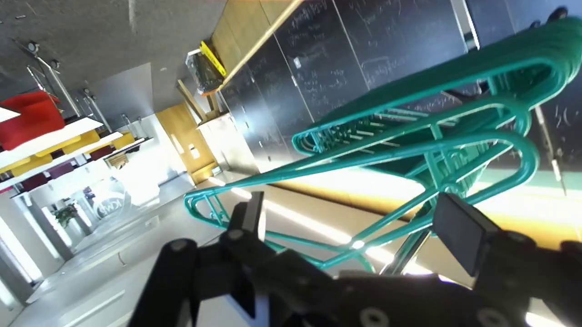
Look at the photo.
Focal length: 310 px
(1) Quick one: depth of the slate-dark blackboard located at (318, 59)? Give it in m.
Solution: around 2.72 m
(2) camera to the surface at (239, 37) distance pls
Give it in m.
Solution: around 3.83 m
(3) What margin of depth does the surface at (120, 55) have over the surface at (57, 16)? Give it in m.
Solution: around 1.33 m
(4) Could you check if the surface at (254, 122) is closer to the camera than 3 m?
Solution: no
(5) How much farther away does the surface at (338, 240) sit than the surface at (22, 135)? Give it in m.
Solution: around 0.63 m
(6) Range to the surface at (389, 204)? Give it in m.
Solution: around 2.97 m
